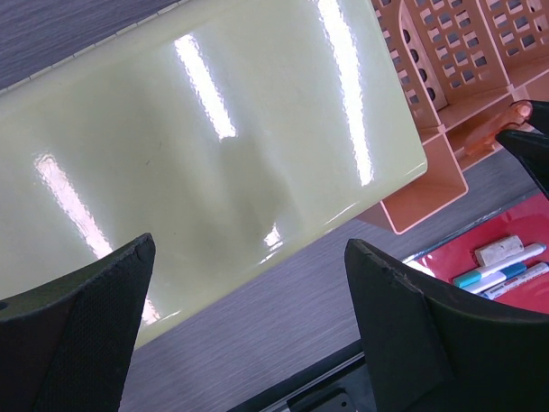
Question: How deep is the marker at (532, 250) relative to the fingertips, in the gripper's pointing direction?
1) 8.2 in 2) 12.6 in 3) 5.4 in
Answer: 3)

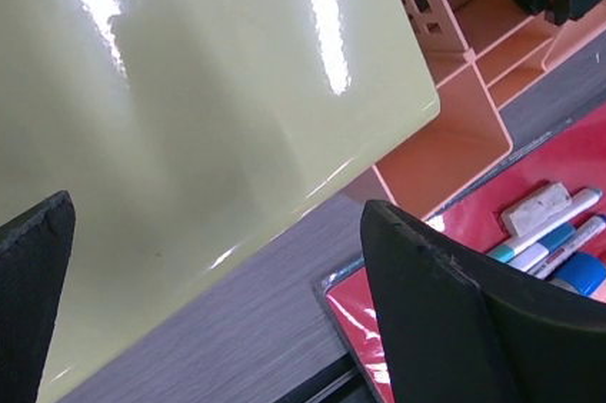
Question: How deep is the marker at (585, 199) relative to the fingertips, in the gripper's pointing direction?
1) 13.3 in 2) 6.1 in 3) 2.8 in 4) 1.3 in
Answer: 2)

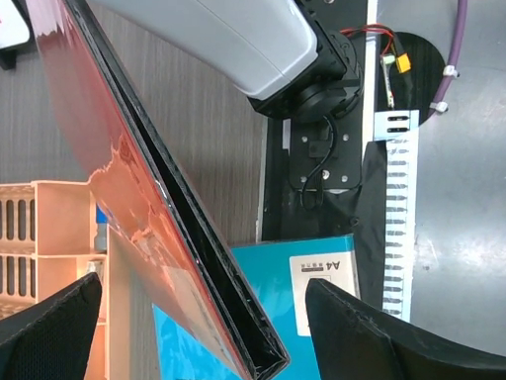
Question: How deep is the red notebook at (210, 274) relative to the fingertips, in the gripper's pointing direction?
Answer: 0.3 in

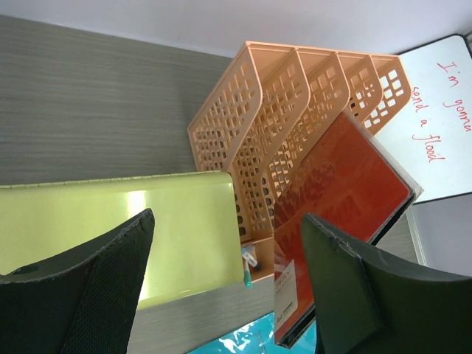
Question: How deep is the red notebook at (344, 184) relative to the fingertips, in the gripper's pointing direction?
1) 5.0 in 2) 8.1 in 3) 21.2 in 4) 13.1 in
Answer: 1)

